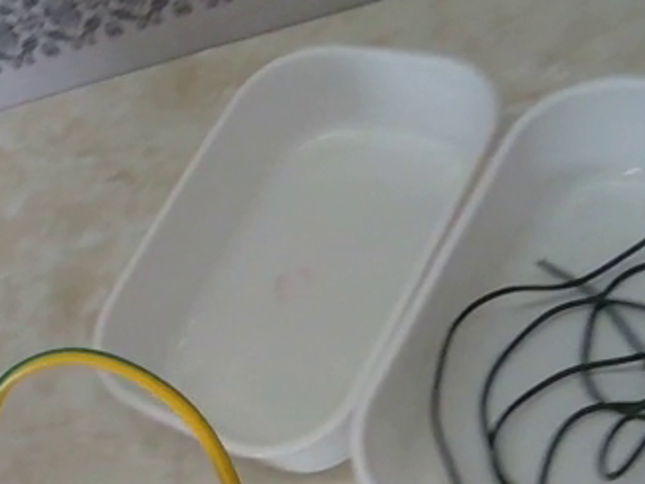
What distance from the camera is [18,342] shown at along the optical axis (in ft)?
1.700

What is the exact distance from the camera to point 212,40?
2.029ft

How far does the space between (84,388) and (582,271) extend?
0.301 metres

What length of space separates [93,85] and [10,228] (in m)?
0.145

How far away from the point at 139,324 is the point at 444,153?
20.8 cm

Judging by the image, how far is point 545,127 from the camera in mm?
409

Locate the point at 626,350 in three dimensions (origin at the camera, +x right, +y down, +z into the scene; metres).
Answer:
(0.144, 0.053, 0.387)

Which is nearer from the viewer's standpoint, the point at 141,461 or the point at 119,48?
the point at 141,461

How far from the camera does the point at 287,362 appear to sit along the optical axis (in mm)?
440

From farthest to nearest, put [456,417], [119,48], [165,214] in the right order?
[119,48] → [165,214] → [456,417]

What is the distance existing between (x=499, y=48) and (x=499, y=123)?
0.440ft

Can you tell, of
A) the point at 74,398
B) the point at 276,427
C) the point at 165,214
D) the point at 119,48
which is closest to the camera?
the point at 276,427

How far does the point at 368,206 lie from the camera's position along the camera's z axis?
1.587 feet

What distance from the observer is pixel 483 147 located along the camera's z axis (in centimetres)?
40.2

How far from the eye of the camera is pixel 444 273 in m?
0.372

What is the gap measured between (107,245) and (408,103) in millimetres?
227

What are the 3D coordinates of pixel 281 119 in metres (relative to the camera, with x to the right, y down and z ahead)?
(-0.027, -0.078, 0.508)

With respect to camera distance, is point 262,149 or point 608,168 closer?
point 608,168

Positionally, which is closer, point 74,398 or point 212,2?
point 74,398

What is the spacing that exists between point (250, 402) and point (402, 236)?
0.429 feet

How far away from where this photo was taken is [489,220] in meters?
0.397

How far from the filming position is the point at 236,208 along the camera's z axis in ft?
1.622

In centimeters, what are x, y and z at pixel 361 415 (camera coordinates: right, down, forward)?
(1.7, 7.6, 34.0)
